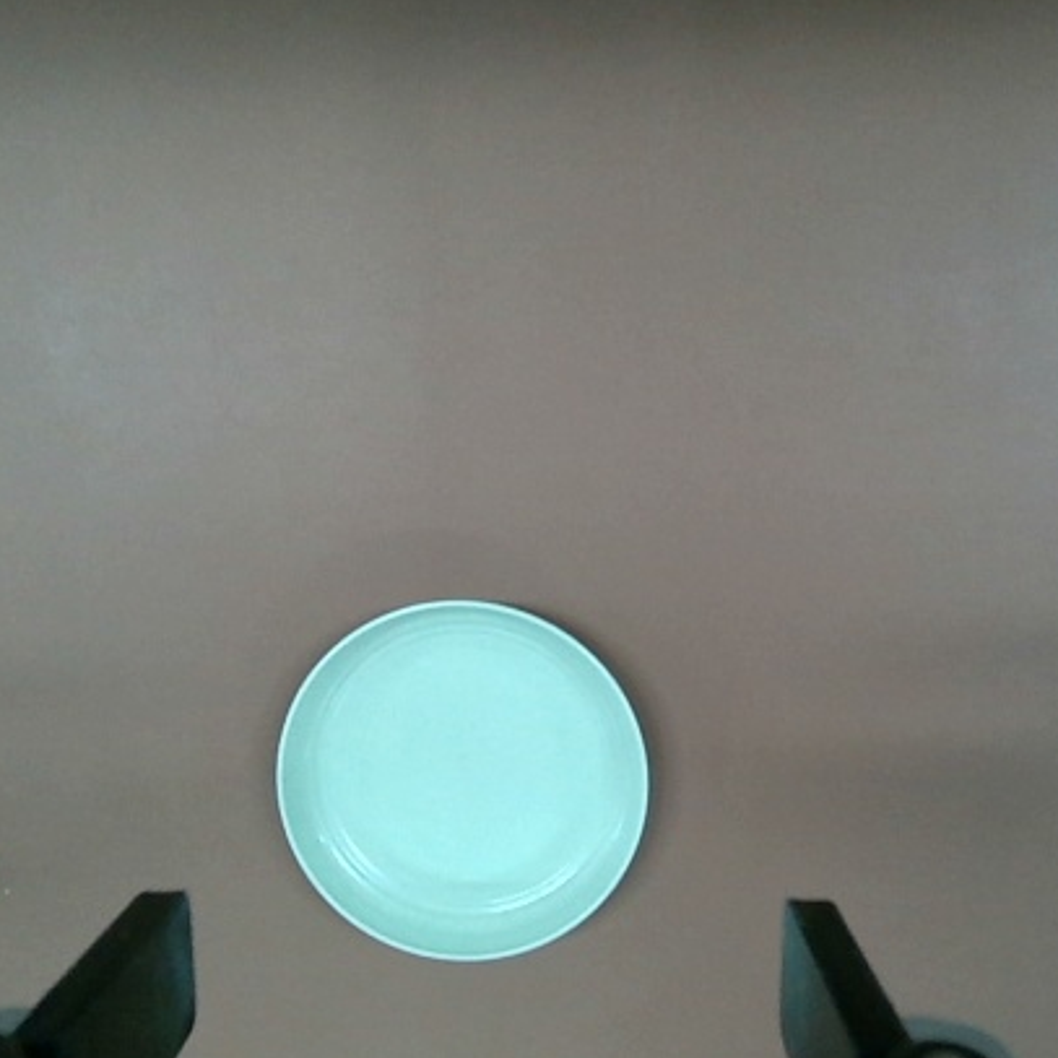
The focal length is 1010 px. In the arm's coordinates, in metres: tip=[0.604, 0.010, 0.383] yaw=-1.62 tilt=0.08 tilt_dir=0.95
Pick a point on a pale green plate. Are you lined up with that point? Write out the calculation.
Pale green plate: pixel (461, 747)
Going straight down, the gripper lands at: (581, 611)
Error right in the image: about -0.067 m
Error up in the image: about -0.075 m
Image right, in the arm's axes = (cos(yaw), sin(yaw)) = (cos(-1.62), sin(-1.62)) = (-0.049, -0.999)
Image up, in the arm's axes = (-sin(yaw), cos(yaw)) = (0.999, -0.049)
Move = error right * image right + error up * image up = -0.067 * (-0.049, -0.999) + (-0.075) * (0.999, -0.049) = (-0.072, 0.071) m
Target = tip + move = (0.604, 0.010) + (-0.072, 0.071) = (0.532, 0.081) m
Length of the move = sqrt((-0.072)^2 + 0.071^2) = 0.101 m
Lined up (within 0.02 m)? 0.101 >= 0.02, so no
